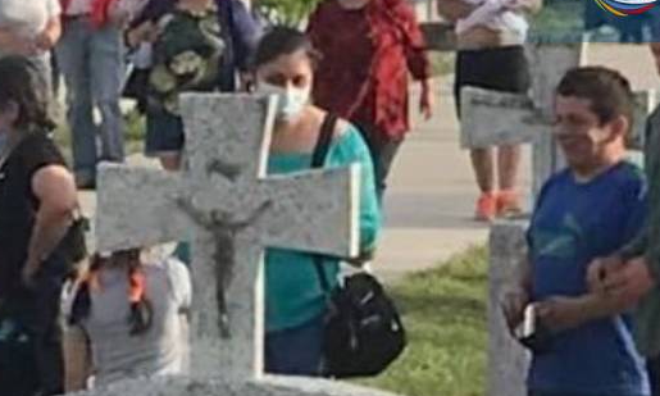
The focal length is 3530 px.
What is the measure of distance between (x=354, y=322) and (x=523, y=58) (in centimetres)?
826

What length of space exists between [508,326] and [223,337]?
1751mm

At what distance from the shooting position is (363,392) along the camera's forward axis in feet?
25.4

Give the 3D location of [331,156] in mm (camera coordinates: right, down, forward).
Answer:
(3, -110, 9502)

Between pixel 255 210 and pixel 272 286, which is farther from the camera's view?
pixel 272 286

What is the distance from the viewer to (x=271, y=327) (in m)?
9.36

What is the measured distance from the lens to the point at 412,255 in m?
16.8

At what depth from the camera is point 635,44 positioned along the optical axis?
26408 mm

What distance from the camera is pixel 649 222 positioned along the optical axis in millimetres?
8735

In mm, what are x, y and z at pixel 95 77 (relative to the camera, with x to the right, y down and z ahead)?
(-1184, -608, 17851)

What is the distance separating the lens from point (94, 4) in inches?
691

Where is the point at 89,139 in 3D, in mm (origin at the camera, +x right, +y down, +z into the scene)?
(-1235, -302, 18113)

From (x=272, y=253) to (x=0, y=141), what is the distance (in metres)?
1.01

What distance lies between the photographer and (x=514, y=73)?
17.6 metres

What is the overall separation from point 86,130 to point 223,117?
10428mm

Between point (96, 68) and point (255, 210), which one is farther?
point (96, 68)

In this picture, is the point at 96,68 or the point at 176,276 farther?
the point at 96,68

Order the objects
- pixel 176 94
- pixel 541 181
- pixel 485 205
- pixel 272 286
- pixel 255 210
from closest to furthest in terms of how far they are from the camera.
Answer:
pixel 255 210 → pixel 272 286 → pixel 541 181 → pixel 176 94 → pixel 485 205

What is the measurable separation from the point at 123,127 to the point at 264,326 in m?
10.6

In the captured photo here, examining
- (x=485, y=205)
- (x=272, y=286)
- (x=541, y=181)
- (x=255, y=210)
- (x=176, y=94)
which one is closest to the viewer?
(x=255, y=210)

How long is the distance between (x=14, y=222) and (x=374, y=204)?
1.00 metres

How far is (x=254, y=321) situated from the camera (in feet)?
25.5

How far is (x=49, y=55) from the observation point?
1691cm
